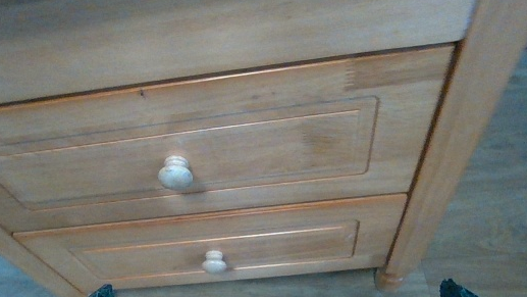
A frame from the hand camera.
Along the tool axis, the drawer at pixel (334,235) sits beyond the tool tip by 11 in.
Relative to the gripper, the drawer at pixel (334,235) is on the right.
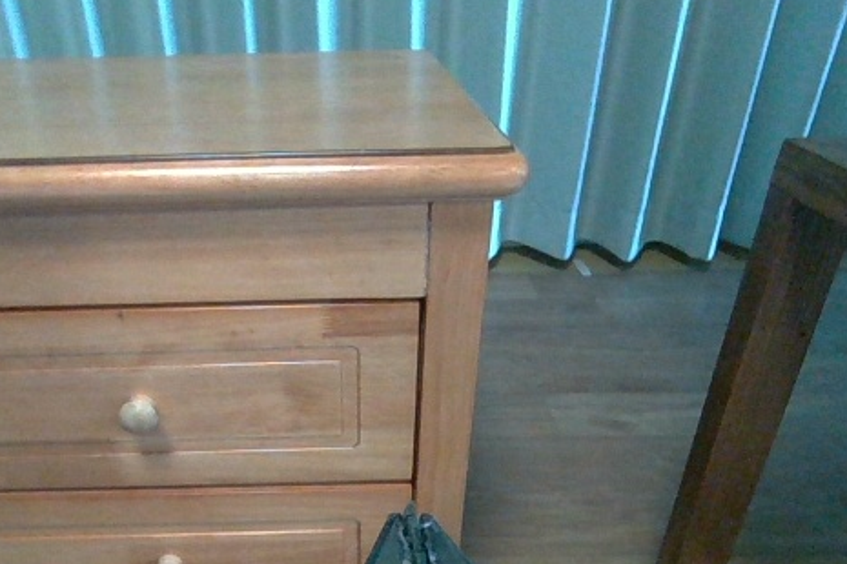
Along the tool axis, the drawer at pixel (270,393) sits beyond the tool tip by 13 in.
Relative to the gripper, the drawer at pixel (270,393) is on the left.
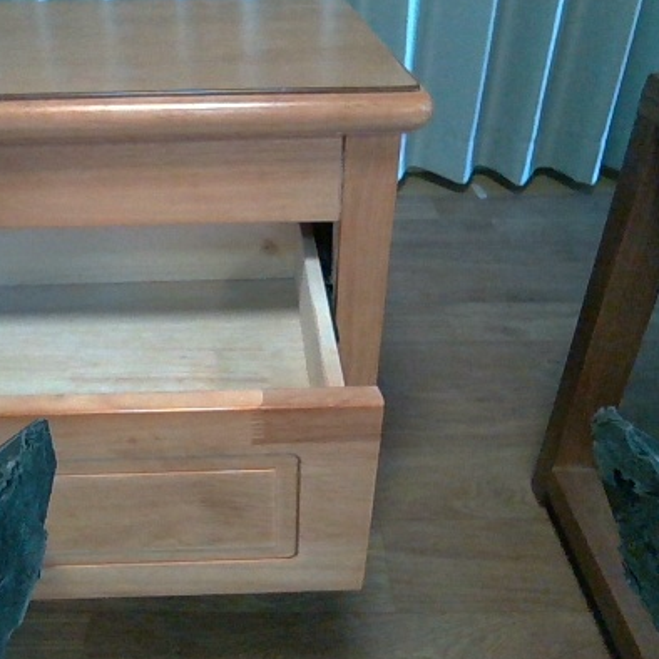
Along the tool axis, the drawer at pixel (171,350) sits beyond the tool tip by 13 in.
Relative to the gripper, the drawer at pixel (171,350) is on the left.
